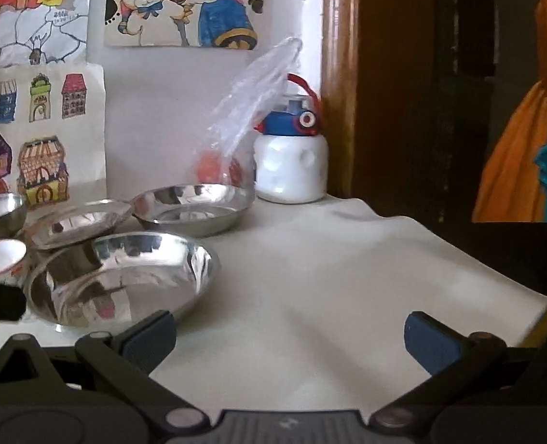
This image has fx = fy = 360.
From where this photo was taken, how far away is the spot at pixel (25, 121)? Roughly 40.1 centimetres from the viewpoint.
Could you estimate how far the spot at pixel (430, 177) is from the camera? I'd say 65.9 centimetres.
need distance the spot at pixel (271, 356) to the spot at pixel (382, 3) Estimated: 54.9 centimetres.
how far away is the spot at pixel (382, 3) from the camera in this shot About 48.5 centimetres from the camera.
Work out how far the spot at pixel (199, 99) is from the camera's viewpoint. Maybe 53.7 centimetres.
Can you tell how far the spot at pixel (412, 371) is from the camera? 19.9 centimetres from the camera.
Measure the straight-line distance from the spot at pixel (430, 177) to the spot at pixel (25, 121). It comes to 71.4 centimetres.
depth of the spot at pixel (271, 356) Approximately 21.6 centimetres.
